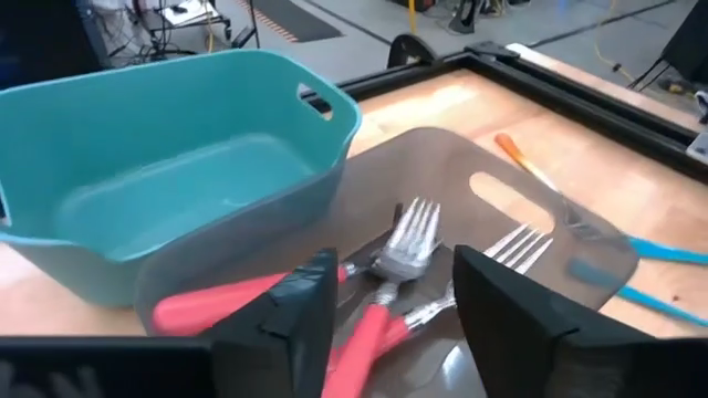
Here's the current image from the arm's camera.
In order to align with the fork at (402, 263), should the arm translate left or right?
right
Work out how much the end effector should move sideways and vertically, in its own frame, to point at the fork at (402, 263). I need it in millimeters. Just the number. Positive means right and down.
(19, 62)
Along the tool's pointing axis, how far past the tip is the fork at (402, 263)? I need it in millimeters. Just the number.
110
